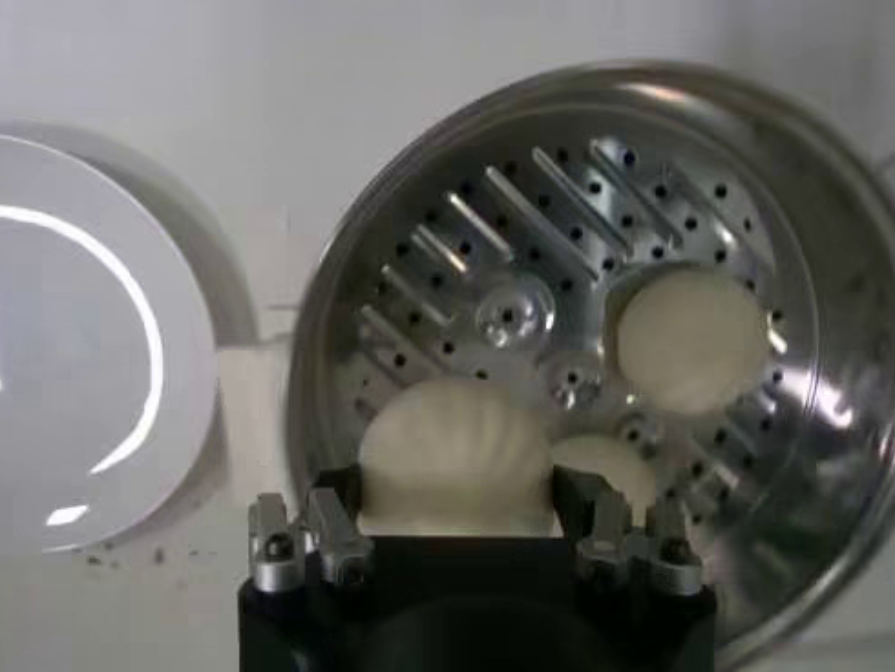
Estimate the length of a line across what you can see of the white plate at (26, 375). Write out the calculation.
Actual span ≈ 32.7 cm
Edge pixels: (26, 141), (26, 552)
Span in the image = 552 - 141 = 411 px
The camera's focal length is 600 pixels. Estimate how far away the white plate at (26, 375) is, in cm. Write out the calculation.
Distance from the camera = focal length × actual span / span in the image = 600 × 32.7 / 411 = 47.7 cm
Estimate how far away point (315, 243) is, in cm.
45.8
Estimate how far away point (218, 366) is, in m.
0.275
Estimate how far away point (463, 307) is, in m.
0.327
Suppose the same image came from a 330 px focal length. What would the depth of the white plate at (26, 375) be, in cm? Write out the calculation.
Distance from the camera = focal length × actual span / span in the image = 330 × 32.7 / 411 = 26.3 cm
